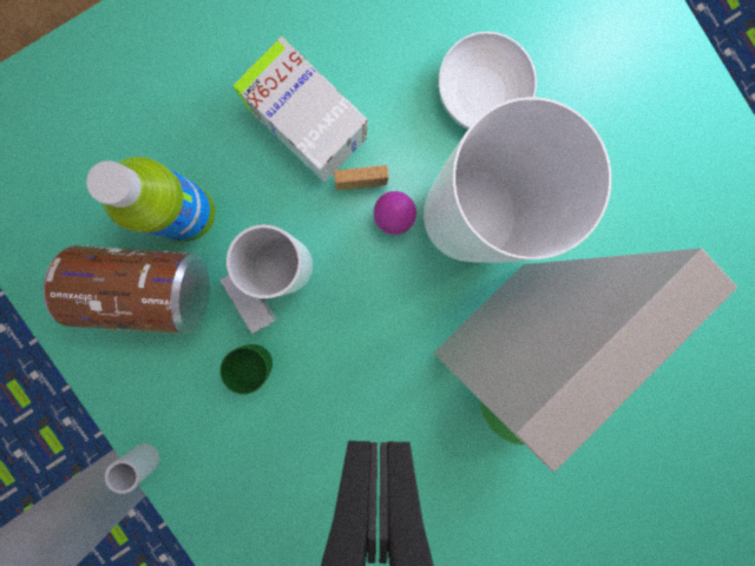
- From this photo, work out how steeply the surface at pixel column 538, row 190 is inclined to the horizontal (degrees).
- 87°
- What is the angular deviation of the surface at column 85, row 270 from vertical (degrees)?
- 65°
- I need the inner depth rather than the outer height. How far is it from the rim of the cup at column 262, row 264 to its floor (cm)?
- 7.8 cm
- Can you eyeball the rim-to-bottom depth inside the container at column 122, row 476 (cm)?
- 3.4 cm
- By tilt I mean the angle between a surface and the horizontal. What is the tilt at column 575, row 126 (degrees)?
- 90°
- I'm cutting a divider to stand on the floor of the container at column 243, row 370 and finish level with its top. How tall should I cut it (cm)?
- 2.9 cm
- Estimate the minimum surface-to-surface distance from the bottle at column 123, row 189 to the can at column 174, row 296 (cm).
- 1.3 cm
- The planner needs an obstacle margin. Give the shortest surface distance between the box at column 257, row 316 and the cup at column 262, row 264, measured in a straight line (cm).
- 0.6 cm
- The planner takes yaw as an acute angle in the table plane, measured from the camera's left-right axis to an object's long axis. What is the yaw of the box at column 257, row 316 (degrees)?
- 60°
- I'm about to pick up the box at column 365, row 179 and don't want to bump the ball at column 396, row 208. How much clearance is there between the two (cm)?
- 1.2 cm
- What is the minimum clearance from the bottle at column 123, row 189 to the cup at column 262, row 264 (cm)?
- 5.4 cm
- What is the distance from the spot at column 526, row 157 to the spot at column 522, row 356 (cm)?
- 18.6 cm
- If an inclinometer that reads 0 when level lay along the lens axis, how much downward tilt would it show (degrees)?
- 87°
